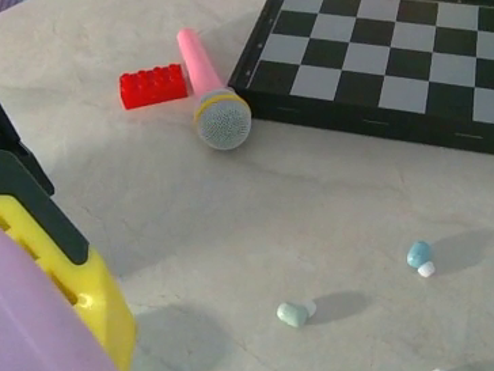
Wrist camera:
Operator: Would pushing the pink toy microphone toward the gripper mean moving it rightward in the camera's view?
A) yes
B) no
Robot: A
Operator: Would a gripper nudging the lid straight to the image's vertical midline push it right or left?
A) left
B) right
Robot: B
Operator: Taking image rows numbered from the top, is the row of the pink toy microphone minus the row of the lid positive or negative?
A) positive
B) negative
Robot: B
